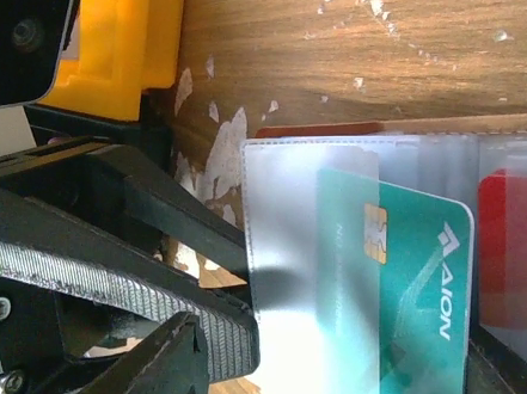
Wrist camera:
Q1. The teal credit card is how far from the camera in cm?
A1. The depth is 9.0 centimeters.

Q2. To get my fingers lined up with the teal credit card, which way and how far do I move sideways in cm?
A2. Roughly 1.5 centimeters right for the teal credit card.

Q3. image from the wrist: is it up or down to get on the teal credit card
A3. In the picture, up.

